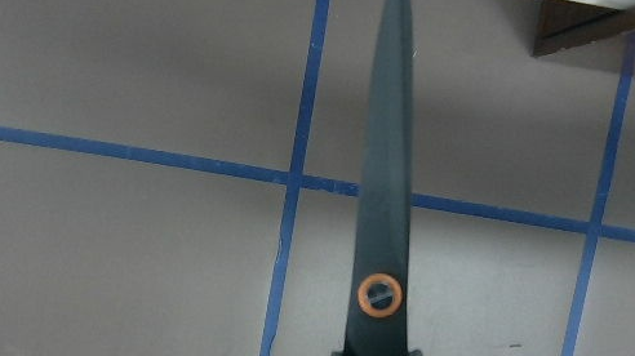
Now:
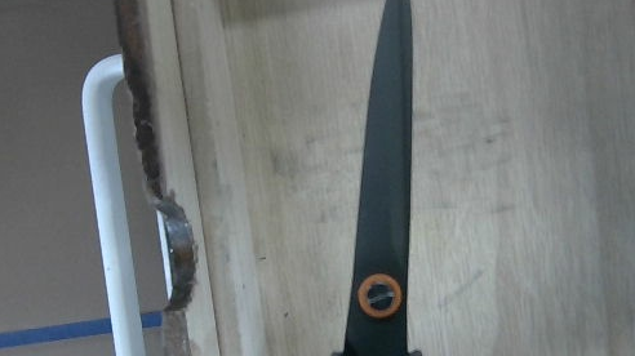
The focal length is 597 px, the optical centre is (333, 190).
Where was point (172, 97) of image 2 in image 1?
out of view
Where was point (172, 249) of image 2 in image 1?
out of view
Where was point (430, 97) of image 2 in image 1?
out of view
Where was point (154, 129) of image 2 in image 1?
out of view
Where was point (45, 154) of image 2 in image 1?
out of view
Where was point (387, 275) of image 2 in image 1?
moved
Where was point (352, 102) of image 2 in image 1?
out of view
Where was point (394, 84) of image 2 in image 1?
moved
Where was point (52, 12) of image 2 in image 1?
out of view
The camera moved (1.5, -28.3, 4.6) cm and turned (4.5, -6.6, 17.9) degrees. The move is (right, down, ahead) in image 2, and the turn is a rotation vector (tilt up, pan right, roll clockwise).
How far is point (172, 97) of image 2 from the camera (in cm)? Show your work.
Match in image 1: out of view, so can't triangulate
Depth by eye: about 23.4 cm
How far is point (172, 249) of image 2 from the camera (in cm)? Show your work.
Match in image 1: out of view, so can't triangulate
Depth by eye: about 24.0 cm
